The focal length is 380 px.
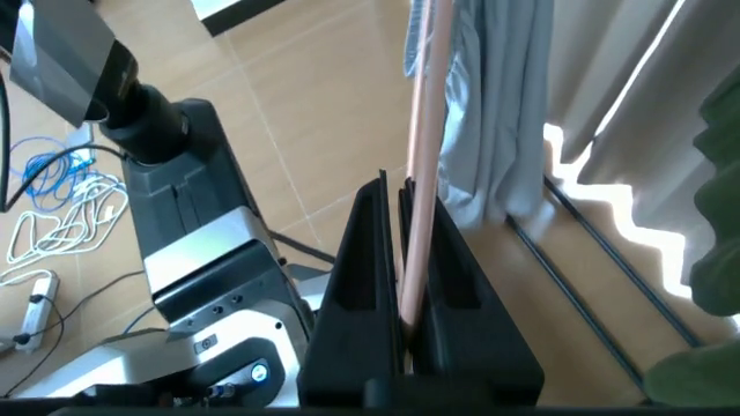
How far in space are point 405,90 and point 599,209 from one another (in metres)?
0.778

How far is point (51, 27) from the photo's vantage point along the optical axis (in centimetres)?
30.9

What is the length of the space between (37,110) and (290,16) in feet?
4.310

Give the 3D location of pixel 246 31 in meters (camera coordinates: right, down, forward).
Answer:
(-0.558, -0.833, 1.714)

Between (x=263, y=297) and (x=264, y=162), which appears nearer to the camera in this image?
(x=263, y=297)

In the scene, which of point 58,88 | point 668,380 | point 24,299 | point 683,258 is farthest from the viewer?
point 24,299

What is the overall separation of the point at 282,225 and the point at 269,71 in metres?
0.735

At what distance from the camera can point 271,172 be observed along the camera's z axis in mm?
1368

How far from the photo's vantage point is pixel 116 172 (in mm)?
1498

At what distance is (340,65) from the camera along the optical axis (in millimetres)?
1532

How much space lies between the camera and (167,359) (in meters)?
0.373

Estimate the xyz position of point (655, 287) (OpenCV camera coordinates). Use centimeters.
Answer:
(76.2, 20.0, 97.9)

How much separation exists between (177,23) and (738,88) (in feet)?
6.980

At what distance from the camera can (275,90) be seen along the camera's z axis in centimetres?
153.8

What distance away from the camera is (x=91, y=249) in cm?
136.8

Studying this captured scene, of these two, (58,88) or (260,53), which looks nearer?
(58,88)

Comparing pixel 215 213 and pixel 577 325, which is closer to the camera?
pixel 215 213

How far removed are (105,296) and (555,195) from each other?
5.012ft

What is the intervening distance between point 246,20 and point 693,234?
6.139 feet

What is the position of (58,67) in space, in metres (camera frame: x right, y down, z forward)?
(-0.277, -0.129, 0.330)

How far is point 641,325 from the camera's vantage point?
0.951 meters

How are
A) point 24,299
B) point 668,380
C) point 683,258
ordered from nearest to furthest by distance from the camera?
point 668,380
point 683,258
point 24,299

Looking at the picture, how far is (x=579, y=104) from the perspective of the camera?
97.0cm
